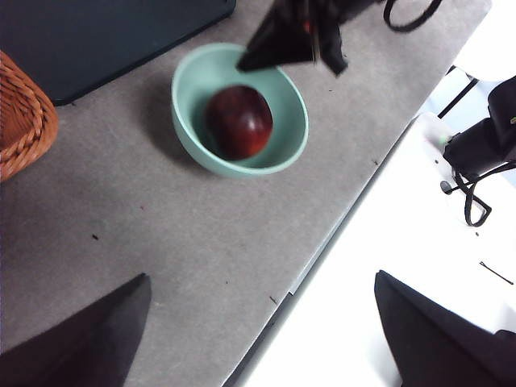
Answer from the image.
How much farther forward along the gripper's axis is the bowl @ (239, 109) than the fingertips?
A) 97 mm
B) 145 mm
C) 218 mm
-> C
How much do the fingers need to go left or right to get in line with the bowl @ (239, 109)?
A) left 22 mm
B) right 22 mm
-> A
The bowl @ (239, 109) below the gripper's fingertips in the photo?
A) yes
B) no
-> B
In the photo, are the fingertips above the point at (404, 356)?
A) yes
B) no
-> A
